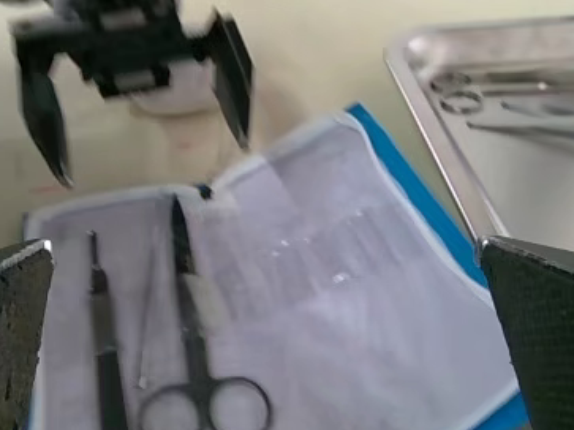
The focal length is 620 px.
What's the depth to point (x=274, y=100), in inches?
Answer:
Close to 14.1 in.
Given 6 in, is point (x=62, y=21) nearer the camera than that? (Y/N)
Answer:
N.
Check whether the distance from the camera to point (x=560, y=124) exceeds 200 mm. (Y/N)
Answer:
Y.
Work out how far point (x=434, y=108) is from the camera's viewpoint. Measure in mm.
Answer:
It's roughly 349 mm from the lens.
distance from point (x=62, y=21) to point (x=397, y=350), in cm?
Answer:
20.3 cm or so.
